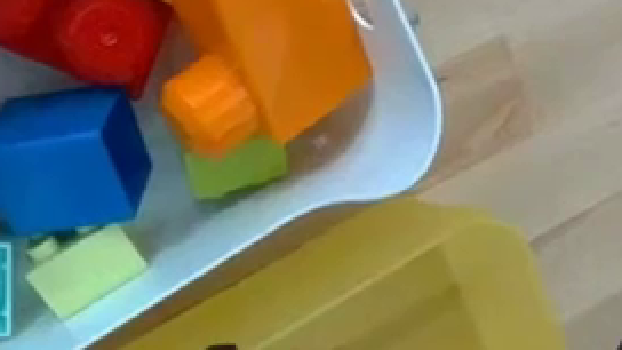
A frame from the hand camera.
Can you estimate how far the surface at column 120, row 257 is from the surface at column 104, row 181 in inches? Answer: 1.1 inches
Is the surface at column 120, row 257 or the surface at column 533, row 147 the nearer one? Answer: the surface at column 120, row 257
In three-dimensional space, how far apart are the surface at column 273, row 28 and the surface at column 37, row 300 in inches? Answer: 4.8 inches
